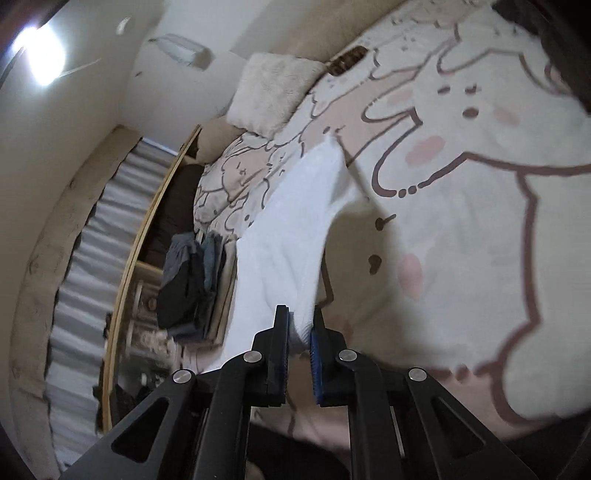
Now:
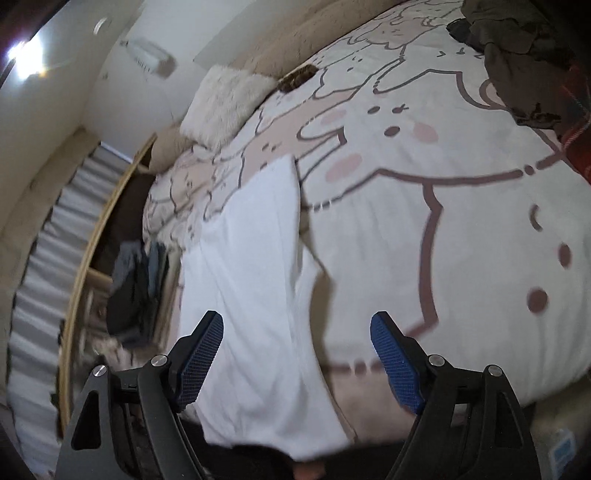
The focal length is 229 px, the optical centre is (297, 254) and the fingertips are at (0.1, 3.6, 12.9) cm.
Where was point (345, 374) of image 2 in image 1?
[446, 379]
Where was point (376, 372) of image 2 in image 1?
[481, 378]
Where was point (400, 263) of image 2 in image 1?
[503, 257]
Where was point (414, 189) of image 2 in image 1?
[506, 177]
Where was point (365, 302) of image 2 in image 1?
[468, 301]
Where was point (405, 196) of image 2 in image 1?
[499, 183]
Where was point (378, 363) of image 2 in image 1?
[482, 369]
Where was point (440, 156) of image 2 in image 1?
[526, 142]
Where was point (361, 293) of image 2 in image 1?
[462, 290]
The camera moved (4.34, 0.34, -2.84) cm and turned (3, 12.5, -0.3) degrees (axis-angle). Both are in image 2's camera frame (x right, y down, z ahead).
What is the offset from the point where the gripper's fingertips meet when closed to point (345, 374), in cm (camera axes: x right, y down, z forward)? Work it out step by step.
In image 1: (446, 379)
Lens distortion: too large to triangulate
Estimated depth: about 18.1 cm
Right of the camera: about 4.3 cm
Down from the camera: about 10.7 cm
From the fingertips = (right, down, depth) - fingertips = (4.3, 10.7, 18.1) - (0.1, 3.6, 12.9) = (4.2, 7.1, 5.2) cm
Is that point where the fingertips would close? no
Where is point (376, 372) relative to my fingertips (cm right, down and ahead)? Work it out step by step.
In image 1: (481, 378)
Lens distortion: too large to triangulate
Estimated depth: about 16.3 cm
Right of the camera: about 6.5 cm
Down from the camera: about 9.8 cm
From the fingertips = (right, down, depth) - fingertips = (6.5, 9.8, 16.3) - (0.1, 3.6, 12.9) = (6.4, 6.2, 3.4) cm
Is that point where the fingertips would close? no
